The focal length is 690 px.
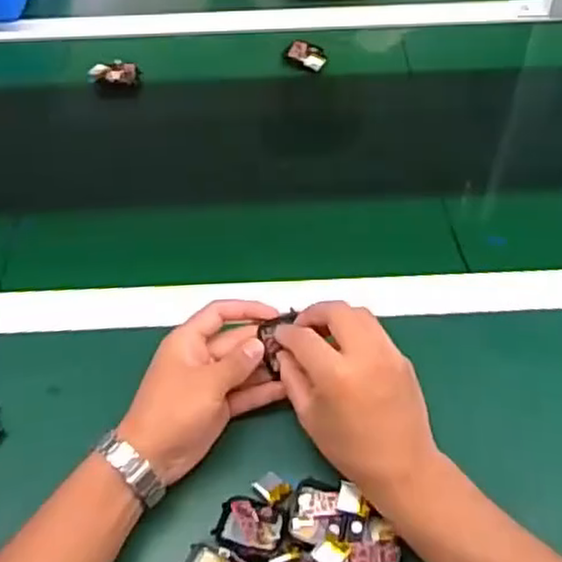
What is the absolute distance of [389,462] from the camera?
16.75 inches

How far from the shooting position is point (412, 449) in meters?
0.43

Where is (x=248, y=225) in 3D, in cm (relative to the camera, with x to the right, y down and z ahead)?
(-4.2, -7.2, 88.9)

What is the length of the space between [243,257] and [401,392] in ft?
1.59

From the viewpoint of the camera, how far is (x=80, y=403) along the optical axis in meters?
0.56

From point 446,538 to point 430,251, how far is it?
513mm

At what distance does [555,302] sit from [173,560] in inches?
14.84

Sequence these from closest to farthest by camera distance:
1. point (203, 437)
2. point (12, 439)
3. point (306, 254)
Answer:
point (203, 437) < point (12, 439) < point (306, 254)

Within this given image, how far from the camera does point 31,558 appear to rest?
1.360 feet

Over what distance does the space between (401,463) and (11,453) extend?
0.971 feet

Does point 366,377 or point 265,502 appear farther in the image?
point 265,502

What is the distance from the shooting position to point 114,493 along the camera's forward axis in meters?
0.43

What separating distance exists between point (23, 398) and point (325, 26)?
613 mm

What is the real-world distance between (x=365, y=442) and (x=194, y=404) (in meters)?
0.11

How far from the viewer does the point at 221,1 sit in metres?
0.97

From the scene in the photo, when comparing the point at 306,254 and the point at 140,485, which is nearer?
the point at 140,485

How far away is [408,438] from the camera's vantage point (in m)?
0.43

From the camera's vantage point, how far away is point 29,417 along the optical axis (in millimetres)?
537

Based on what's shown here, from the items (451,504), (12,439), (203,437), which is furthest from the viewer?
(12,439)

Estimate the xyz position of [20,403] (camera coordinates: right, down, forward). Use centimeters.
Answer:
(-19.8, 9.3, 53.3)

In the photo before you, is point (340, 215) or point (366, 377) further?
point (340, 215)

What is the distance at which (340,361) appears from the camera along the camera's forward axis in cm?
42.3

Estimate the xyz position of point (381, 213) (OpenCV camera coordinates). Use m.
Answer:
(0.130, -0.088, 0.893)
